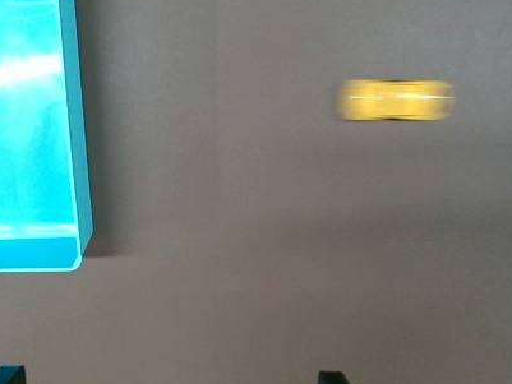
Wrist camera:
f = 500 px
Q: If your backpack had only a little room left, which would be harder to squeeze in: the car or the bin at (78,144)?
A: the bin
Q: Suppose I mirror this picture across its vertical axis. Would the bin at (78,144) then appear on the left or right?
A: right
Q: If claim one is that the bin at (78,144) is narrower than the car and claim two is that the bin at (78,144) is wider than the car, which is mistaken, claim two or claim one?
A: claim one
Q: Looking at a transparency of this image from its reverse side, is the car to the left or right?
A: left
